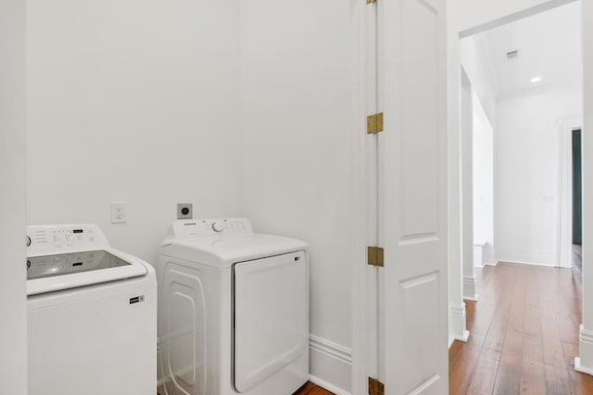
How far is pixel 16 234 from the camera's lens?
36 centimetres

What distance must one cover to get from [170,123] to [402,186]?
1.45 m

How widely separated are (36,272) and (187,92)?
4.40 feet

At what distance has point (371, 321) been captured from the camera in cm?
134

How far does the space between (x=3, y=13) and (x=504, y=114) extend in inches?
256

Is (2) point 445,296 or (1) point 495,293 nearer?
(2) point 445,296

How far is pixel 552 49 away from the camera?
12.6ft

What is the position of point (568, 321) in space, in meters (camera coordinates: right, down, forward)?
(2.35, 1.08, 2.60)

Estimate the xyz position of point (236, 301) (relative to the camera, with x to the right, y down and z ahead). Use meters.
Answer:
(-0.27, 0.46, 1.35)

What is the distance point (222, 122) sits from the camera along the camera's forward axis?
2210mm

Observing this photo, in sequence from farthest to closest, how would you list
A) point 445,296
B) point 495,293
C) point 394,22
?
point 495,293 → point 445,296 → point 394,22

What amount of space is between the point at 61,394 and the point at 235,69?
2.11 meters

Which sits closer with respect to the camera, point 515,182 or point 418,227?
point 418,227

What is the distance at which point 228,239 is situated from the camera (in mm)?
1788

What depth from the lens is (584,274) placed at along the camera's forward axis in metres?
1.91

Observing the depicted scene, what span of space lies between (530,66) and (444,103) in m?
3.95

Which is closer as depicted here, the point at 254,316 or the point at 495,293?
the point at 254,316

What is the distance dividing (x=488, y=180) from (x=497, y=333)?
357cm

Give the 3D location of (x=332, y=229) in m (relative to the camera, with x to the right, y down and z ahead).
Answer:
(0.21, 0.19, 1.78)

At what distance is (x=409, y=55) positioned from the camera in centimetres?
142

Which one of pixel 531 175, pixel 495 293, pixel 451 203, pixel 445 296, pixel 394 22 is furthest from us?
pixel 531 175

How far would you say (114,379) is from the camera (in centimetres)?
102

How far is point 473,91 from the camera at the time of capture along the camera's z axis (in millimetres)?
3396
